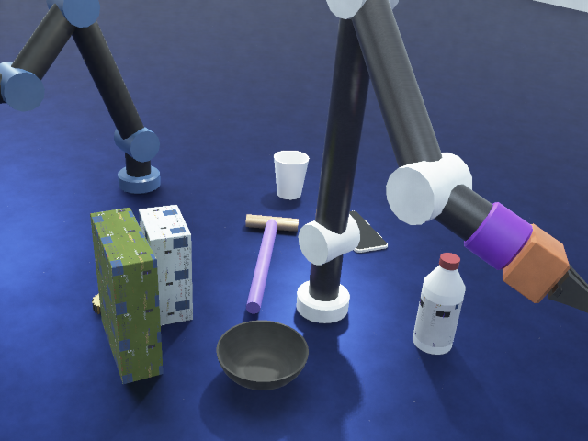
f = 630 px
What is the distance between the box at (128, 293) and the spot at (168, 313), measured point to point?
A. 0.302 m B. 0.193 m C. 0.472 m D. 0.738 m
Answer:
B
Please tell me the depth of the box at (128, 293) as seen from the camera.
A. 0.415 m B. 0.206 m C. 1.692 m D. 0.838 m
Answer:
D
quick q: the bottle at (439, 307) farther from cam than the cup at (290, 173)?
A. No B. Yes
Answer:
A
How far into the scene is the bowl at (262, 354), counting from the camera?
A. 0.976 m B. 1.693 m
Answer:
A
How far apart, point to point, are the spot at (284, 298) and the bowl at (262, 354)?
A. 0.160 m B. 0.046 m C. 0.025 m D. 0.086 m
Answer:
A
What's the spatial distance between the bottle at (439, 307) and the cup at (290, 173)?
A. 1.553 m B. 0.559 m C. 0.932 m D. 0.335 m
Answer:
B
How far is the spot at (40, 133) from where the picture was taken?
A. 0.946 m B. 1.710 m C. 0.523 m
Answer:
B
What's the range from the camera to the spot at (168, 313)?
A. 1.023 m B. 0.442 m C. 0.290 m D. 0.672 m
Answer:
A
